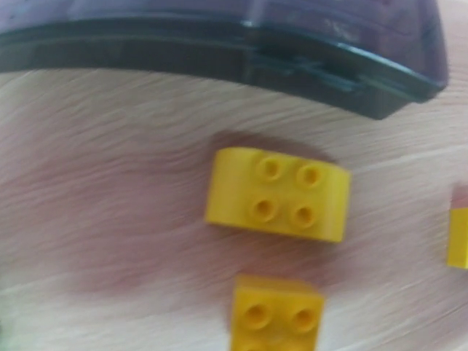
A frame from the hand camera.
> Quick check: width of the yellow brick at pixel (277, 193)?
3.1cm.
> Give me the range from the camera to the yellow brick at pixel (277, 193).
12.1cm.
